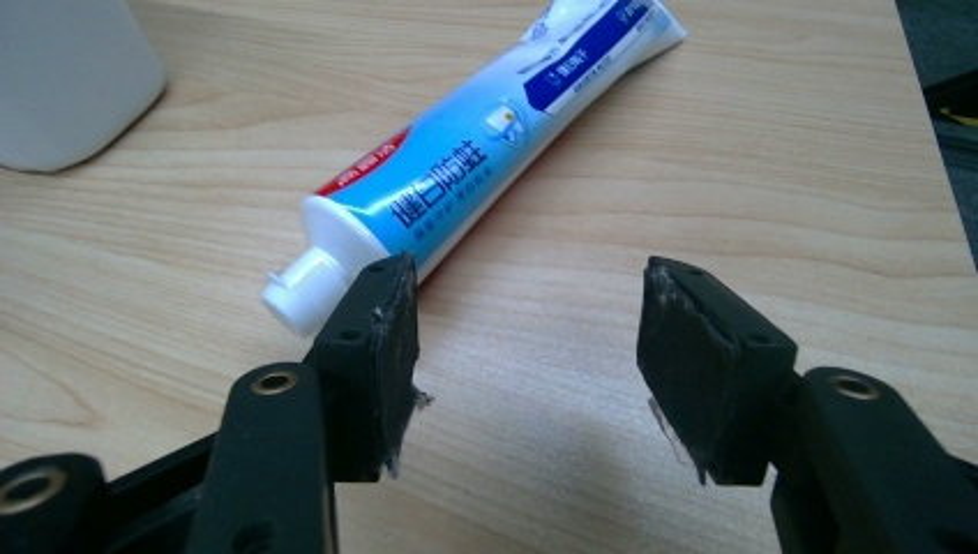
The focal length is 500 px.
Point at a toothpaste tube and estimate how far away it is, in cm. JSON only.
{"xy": [402, 204], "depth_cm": 12.6}
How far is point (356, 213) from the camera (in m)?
0.122
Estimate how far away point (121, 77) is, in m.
0.188
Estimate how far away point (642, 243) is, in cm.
15.9
